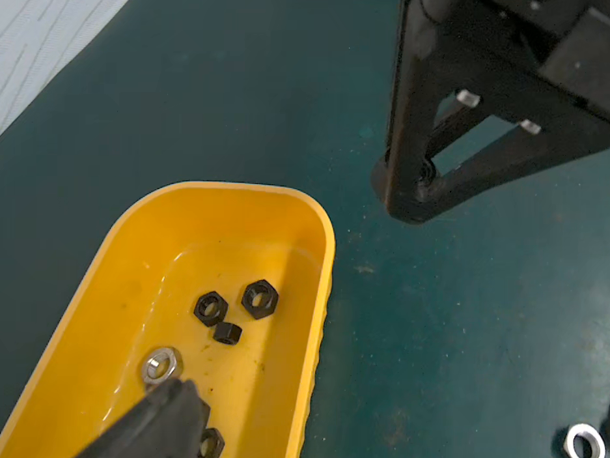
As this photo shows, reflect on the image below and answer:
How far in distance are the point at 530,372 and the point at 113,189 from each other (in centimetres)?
39.1

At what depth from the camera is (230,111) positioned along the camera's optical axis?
1.582 ft

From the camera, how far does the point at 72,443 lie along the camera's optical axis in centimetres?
33.8

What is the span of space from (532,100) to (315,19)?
49.0 centimetres

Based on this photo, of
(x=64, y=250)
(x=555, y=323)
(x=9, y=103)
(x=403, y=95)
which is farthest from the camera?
(x=9, y=103)

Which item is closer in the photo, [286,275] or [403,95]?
[403,95]

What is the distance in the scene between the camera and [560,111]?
9.9 centimetres

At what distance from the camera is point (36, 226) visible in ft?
1.490

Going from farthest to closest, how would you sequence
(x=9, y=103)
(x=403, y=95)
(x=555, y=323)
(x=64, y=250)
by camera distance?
(x=9, y=103) → (x=64, y=250) → (x=555, y=323) → (x=403, y=95)

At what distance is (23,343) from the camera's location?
40.1 cm

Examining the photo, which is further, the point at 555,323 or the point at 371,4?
the point at 371,4

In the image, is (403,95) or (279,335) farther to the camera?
(279,335)

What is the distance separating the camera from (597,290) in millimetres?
313

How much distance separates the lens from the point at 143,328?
1.249ft

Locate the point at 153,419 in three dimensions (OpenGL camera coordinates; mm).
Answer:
(-26, -32, -96)

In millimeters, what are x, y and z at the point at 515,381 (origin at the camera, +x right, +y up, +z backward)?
(149, -101, -301)

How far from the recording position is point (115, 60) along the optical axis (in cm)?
55.4

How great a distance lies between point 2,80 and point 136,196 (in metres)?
0.202

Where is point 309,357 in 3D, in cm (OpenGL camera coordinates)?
(0.6, -6.9, -27.7)

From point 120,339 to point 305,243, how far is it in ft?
0.467

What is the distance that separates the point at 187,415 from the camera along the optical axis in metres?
0.106

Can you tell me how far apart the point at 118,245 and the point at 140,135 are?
17.0 cm

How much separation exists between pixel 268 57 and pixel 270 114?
0.089 meters
